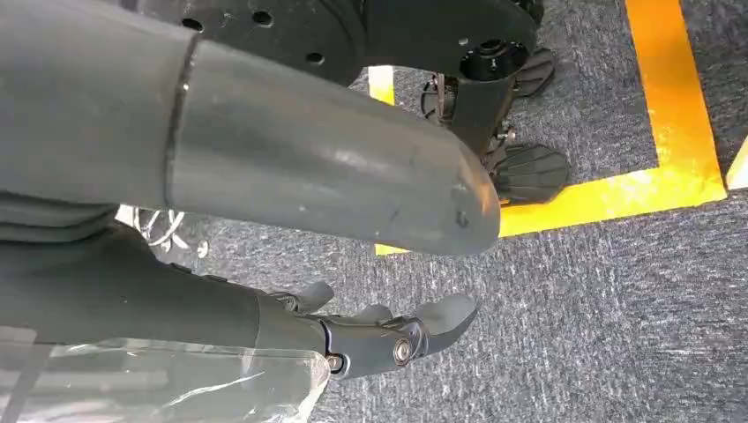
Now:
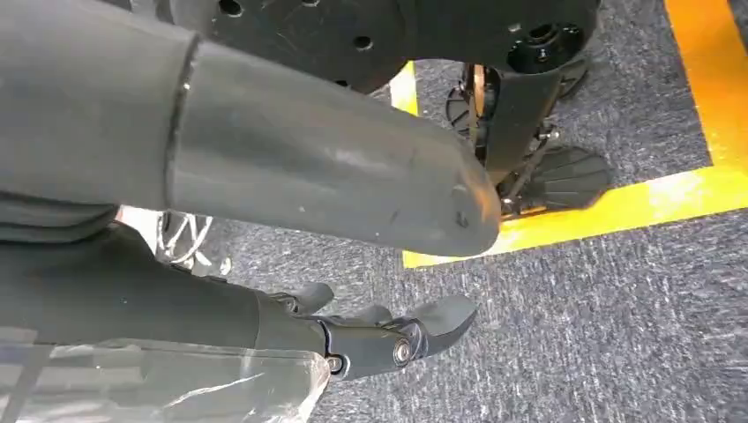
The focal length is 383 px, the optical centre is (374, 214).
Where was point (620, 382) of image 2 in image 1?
[567, 364]
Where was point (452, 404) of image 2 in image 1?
[417, 384]
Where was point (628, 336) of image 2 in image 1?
[576, 322]
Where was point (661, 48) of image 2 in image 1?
[621, 53]
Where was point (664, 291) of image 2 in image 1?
[610, 281]
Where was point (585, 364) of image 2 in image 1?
[537, 347]
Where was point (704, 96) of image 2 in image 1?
[656, 101]
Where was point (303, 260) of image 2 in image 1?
[280, 245]
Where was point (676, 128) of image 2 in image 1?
[629, 130]
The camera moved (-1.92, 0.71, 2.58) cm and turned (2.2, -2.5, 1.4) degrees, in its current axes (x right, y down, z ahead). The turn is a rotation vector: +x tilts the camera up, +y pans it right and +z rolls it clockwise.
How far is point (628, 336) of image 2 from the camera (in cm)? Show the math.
In image 1: (576, 322)
Lens distortion: small
Without the rotation = (576, 322) rotated by (-2.2, 2.5, -1.4) degrees = (603, 336)
Shift in x = 603 − 628 = -25 px
Pixels from centre = 603 − 374 = 229 px
Depth = (focal length × move right − pixels from centre × move ahead) / shift = (383 × (-1.92) − 229 × 2.58) / (-25) = (-735.36 − 590.82) / (-25) = -1326.18 / (-25) = 53.0 cm
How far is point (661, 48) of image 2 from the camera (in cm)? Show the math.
In image 1: (621, 53)
Lens distortion: small
Without the rotation = (621, 53) rotated by (-2.2, 2.5, -1.4) degrees = (637, 59)
Shift in x = 637 − 661 = -24 px
Pixels from centre = 637 − 374 = 263 px
Depth = (focal length × move right − pixels from centre × move ahead) / shift = (383 × (-1.92) − 263 × 2.58) / (-24) = (-735.36 − 678.54) / (-24) = -1413.9 / (-24) = 58.9 cm
